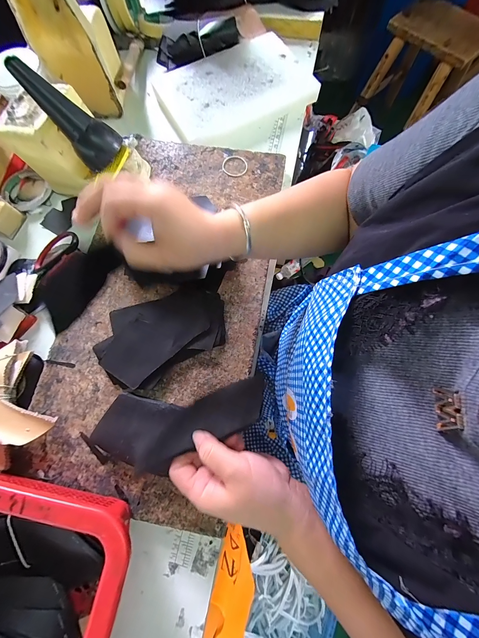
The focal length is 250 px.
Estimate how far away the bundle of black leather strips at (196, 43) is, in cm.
53.5
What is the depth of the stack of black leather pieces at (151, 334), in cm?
36.7
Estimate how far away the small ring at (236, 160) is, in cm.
46.1
